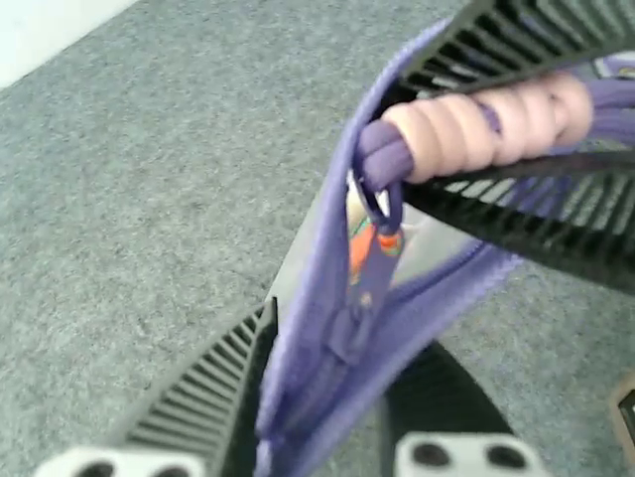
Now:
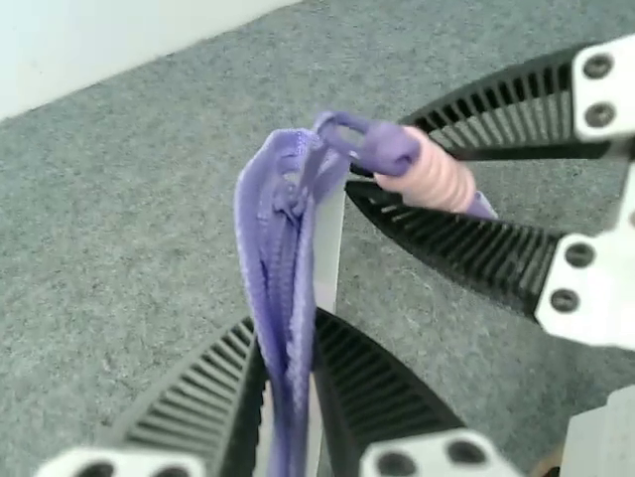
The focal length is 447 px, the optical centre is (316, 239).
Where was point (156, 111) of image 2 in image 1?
[152, 55]
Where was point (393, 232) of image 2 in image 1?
moved
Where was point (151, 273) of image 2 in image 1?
[172, 231]
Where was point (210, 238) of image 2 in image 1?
[228, 185]
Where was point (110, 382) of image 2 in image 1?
[147, 347]
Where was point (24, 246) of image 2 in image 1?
[41, 220]
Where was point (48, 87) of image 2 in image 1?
[37, 48]
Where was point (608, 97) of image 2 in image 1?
out of view
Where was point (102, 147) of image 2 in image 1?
[102, 104]
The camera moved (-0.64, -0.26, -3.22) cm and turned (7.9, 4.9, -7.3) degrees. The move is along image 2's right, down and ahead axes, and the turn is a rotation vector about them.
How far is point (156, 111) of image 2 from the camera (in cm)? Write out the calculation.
Match in image 1: (152, 55)
Lens distortion: small
Without the rotation = (152, 55) rotated by (-7.9, -4.9, 7.3) degrees = (137, 98)
Shift in x = 137 - 156 = -19 px
Pixels from centre = 137 - 316 = -179 px
Depth = (focal length * move right - pixels from centre * move ahead) / shift = (447 * (-0.64) - (-179) * (-3.22)) / (-19) = (-286.08 - 576.38) / (-19) = -862.46 / (-19) = 45.4 cm
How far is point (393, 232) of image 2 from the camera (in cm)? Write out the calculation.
Match in image 1: it moved, so can't triangulate
Estimated depth ~ 13.4 cm
